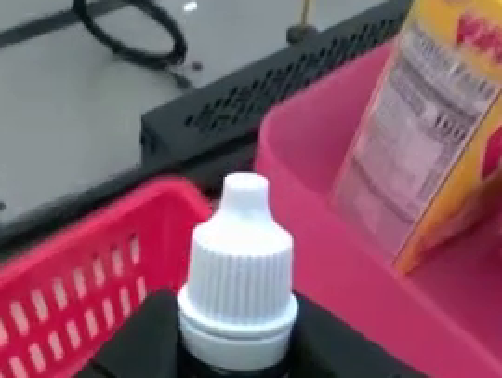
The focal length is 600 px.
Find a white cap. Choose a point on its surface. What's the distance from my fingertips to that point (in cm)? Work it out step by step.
Where the fingertips would meet: pixel (228, 310), depth ≈ 11.0 cm
White cap: pixel (238, 308), depth ≈ 8.5 cm
Ahead = object depth − fingertip depth = 8.5 − 11.0 = -2.5 cm
Right of the fingertips ≈ -0.1 cm
Down from the fingertips ≈ -0.5 cm
Distance = √(ahead² + right² + down²) = √((-2.5)² + (-0.1)² + (-0.5)²) = 2.6 cm
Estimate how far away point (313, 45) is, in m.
0.73
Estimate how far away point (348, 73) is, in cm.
21.0
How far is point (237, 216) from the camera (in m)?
0.09
